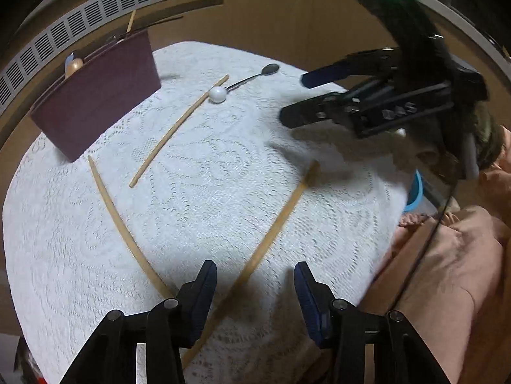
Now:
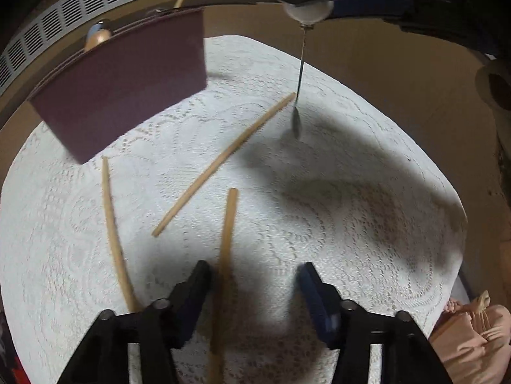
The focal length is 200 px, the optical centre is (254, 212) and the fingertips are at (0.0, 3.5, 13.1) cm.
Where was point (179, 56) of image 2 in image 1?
[135, 67]
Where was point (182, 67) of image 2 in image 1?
[140, 77]
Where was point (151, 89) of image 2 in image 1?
[119, 95]
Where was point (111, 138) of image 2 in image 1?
[94, 137]
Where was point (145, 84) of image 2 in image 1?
[114, 93]
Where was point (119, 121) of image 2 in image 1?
[99, 124]
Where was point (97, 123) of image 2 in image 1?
[83, 127]
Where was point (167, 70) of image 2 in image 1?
[128, 80]
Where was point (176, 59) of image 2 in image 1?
[134, 70]
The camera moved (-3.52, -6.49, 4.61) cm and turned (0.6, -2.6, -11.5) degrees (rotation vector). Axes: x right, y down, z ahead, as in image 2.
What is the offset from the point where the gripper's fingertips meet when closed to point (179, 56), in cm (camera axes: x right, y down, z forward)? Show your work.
Match in image 1: (135, 67)
Lens distortion: too large to triangulate
Depth ≈ 15.0 cm
Right of the camera ≈ -7.9 cm
Down from the camera ≈ -16.3 cm
From the fingertips = (right, down, depth) - fingertips = (-7.9, -16.3, 15.0) - (0.0, 3.5, 13.1) = (-7.9, -19.8, 1.9) cm
Is that point where the fingertips would close? no
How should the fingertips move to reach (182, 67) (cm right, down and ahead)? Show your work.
Match in image 1: (140, 77)
Lens distortion: too large to triangulate
Depth ≈ 16.5 cm
Right of the camera ≈ -7.8 cm
Down from the camera ≈ -15.7 cm
From the fingertips = (right, down, depth) - fingertips = (-7.8, -15.7, 16.5) - (0.0, 3.5, 13.1) = (-7.8, -19.2, 3.4) cm
Is that point where the fingertips would close? no
